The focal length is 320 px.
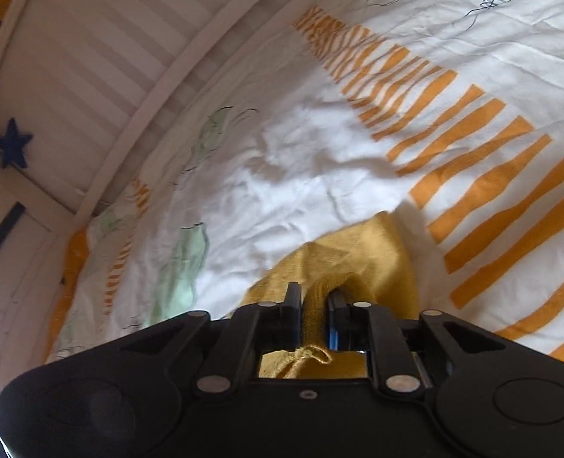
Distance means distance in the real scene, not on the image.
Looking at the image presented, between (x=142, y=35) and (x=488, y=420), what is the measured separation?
46.60 inches

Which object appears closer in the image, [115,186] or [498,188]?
[498,188]

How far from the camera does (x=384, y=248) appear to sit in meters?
0.19

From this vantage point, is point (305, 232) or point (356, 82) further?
point (356, 82)

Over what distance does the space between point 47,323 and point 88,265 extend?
317 millimetres

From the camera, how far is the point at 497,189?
145 millimetres

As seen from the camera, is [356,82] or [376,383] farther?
[356,82]

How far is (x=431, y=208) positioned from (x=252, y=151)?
360mm

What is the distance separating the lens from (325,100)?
390 millimetres

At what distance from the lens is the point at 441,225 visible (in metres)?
0.17

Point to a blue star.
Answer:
(13, 142)

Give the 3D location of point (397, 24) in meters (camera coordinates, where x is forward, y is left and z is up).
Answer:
(0.339, -0.146, 0.268)

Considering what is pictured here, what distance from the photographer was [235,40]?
0.90 m

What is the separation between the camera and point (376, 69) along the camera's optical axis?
1.074ft

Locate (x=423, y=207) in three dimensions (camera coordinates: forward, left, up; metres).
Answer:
(0.184, -0.087, 0.013)

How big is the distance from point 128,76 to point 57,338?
914 mm

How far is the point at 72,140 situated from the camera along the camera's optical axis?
1.09m

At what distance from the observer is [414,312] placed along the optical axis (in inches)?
5.91
